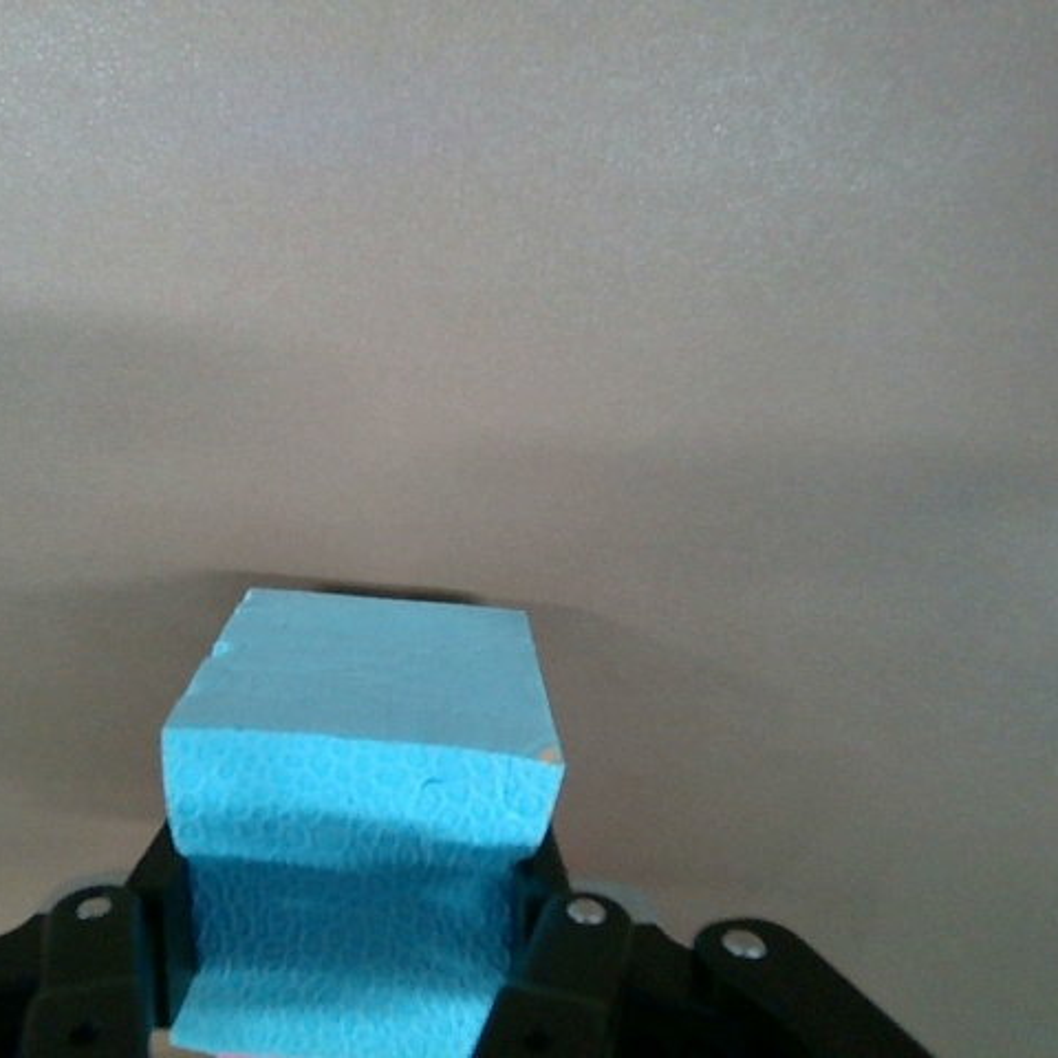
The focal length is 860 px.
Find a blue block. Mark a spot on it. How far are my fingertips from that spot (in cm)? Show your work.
Where the fingertips would meet: pixel (363, 861), depth ≈ 16.4 cm
Blue block: pixel (362, 759), depth ≈ 12.3 cm
Forward = object depth - fingertip depth = 12.3 - 16.4 = -4.1 cm
Right of the fingertips ≈ 0.3 cm
Down from the fingertips ≈ -3.0 cm
Total distance = √(forward² + right² + down²) = √((-4.1)² + 0.3² + (-3.0)²) = 5.1 cm
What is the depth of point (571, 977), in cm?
10.0
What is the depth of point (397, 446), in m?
0.190
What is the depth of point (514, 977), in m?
0.097
